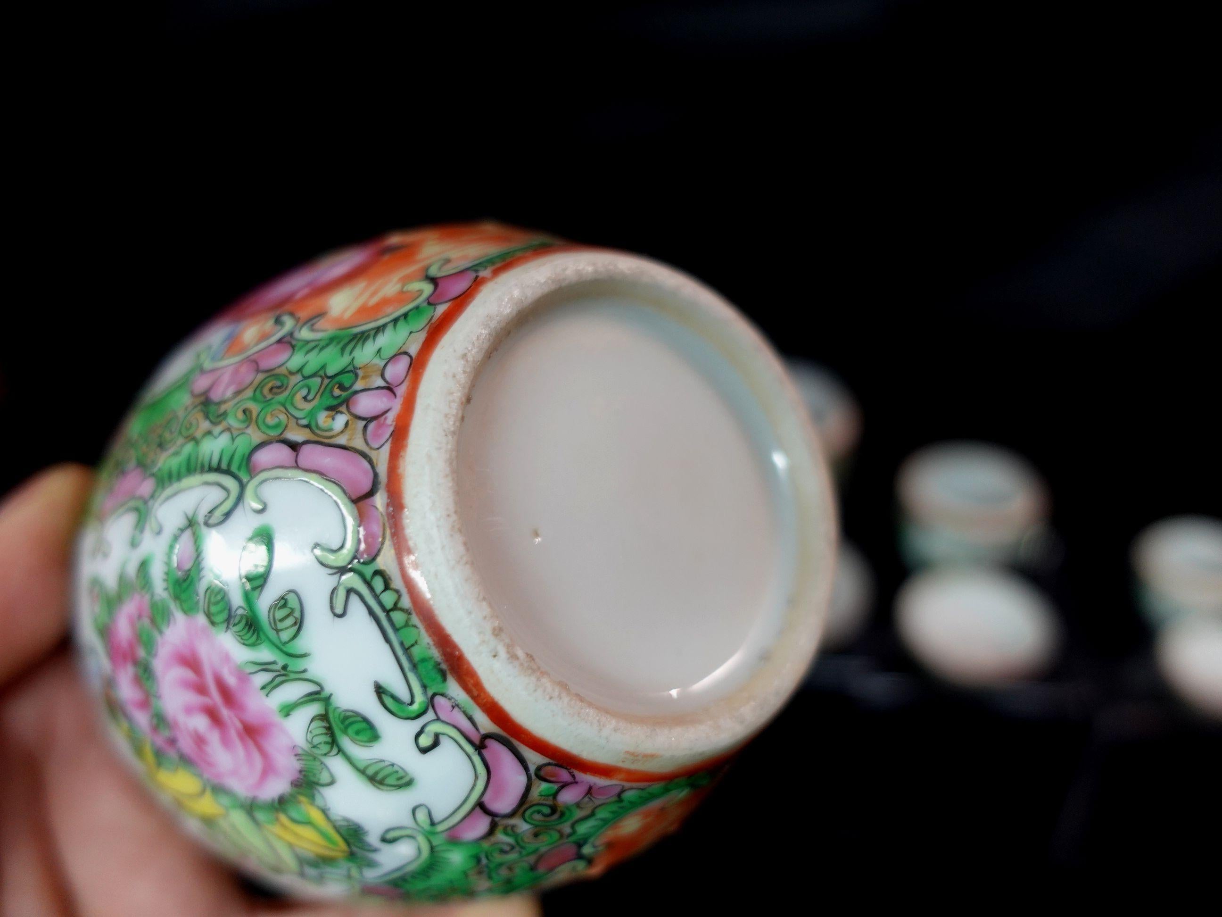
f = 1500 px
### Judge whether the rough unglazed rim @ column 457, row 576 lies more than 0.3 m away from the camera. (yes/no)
no

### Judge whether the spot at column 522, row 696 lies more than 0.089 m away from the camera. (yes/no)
yes

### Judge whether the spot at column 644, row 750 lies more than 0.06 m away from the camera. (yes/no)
yes

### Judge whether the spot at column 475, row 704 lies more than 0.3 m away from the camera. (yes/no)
no

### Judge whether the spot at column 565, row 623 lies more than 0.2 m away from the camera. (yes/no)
no

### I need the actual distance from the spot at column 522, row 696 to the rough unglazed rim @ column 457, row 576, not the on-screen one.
approx. 0.5 in

